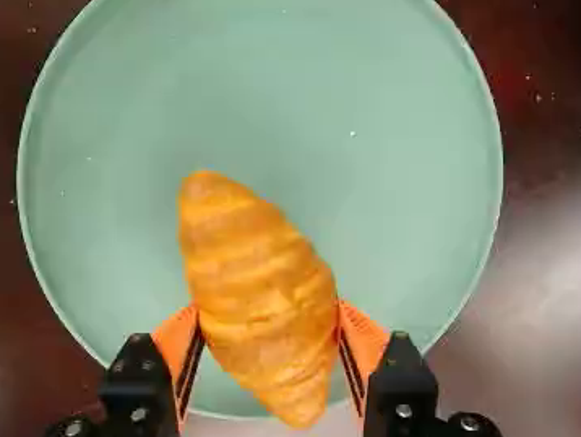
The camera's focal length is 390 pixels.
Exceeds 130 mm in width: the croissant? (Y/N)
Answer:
N.
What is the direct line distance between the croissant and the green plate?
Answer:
Approximately 126 mm.
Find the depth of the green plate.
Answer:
Approximately 203 mm.
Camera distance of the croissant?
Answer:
Approximately 159 mm.
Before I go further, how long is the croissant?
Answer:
Approximately 126 mm.
